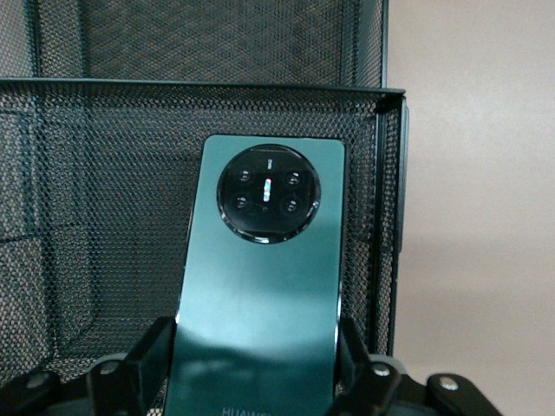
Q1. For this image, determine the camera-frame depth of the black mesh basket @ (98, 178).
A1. approx. 31.2 centimeters

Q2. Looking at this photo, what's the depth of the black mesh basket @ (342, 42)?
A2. approx. 31.4 centimeters

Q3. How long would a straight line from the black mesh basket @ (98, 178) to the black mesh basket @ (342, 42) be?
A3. approx. 26.3 centimeters

